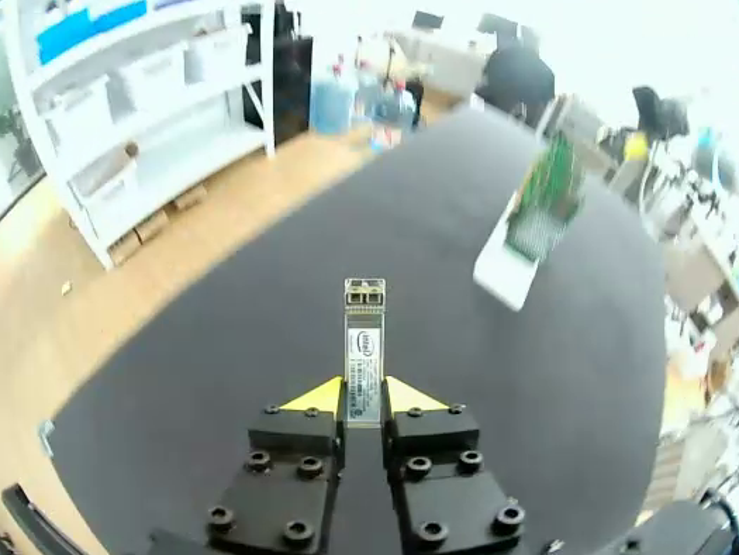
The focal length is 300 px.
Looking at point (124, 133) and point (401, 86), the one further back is point (401, 86).
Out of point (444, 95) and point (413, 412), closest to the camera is point (413, 412).
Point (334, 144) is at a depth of 1.80 meters.
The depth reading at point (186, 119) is 1.32 meters.
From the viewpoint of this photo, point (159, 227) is 1.15 meters away.
